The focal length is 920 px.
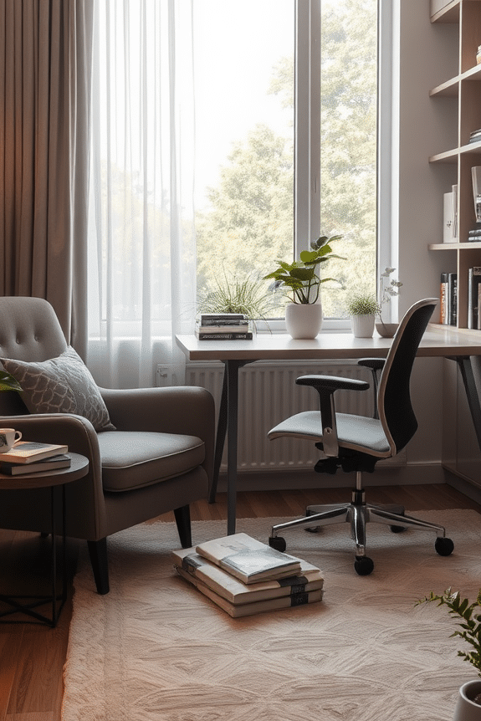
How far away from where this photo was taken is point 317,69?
4382 mm

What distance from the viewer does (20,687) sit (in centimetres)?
231

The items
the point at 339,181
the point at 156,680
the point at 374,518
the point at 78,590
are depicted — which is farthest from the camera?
the point at 339,181

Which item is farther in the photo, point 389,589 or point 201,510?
point 201,510

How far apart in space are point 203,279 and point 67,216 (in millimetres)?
740

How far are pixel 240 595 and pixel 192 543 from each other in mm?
752

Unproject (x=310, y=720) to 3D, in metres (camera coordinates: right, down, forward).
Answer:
(0.16, 0.81, 2.11)

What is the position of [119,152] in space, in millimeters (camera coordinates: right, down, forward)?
(-547, -938, 4077)

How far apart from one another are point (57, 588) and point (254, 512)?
43.8 inches

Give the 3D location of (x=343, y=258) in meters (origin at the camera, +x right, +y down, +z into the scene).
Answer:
(0.48, -0.48, 4.29)

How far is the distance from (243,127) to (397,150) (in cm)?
75

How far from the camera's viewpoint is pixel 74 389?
3197mm

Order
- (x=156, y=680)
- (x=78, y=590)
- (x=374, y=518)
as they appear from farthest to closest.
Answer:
(x=374, y=518), (x=78, y=590), (x=156, y=680)

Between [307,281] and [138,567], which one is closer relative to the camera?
[138,567]

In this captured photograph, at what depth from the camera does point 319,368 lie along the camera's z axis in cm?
427

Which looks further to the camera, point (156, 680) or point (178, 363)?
point (178, 363)

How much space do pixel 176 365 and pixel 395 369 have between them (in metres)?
1.34

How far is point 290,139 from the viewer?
14.4 ft

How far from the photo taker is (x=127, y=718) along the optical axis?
2125 mm

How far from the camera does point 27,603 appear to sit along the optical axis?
9.40ft

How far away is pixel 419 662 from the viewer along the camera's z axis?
241cm

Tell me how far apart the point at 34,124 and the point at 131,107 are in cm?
44

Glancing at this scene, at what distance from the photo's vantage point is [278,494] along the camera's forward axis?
423 cm
